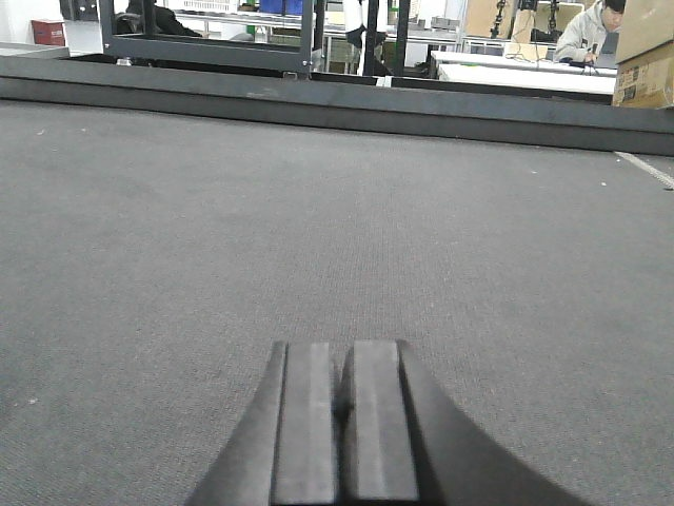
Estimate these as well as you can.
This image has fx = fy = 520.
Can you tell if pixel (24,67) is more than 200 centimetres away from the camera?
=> No.
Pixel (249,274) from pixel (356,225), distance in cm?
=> 16.4 centimetres.
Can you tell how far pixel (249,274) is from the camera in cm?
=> 45.1 centimetres.
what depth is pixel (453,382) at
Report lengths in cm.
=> 35.1 centimetres.
